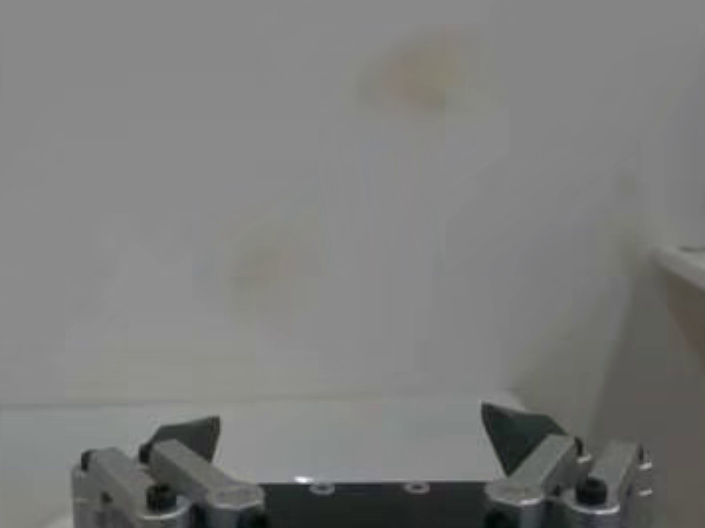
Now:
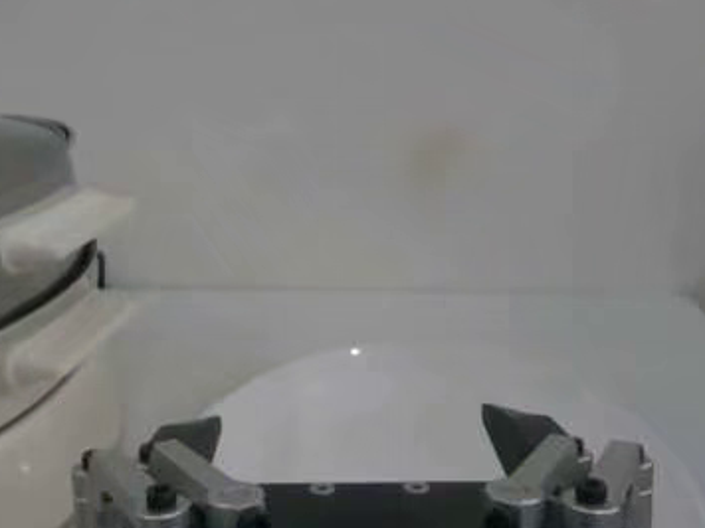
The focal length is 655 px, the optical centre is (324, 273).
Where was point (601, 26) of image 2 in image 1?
[404, 147]
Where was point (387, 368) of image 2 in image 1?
hidden
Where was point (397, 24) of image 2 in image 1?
[210, 145]
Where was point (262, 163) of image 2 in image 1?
[82, 279]
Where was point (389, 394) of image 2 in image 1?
hidden
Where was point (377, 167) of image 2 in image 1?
[200, 281]
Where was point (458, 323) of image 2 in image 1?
[285, 436]
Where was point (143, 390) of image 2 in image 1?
out of view
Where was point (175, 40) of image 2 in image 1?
out of view
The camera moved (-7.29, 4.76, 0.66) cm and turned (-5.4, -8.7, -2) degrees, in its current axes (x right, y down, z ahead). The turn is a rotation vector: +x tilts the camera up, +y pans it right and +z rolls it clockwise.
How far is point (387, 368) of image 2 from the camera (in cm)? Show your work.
In image 1: hidden, so can't triangulate
Depth ≈ 51.7 cm
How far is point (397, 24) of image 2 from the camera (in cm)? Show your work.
In image 1: (210, 145)
Lens distortion: small
Without the rotation = (210, 145) rotated by (5.4, 8.7, 2) degrees = (315, 80)
Shift in x = 315 − 397 = -82 px
Pixels from centre = 315 − 324 = -9 px
Depth = (focal length × move right − pixels from centre × move ahead) ÷ shift = (655 × (-7.29) − (-9) × 0.66) ÷ (-82) = (-4774.95 − (-5.94)) ÷ (-82) = -4769.01 ÷ (-82) = 58.2 cm
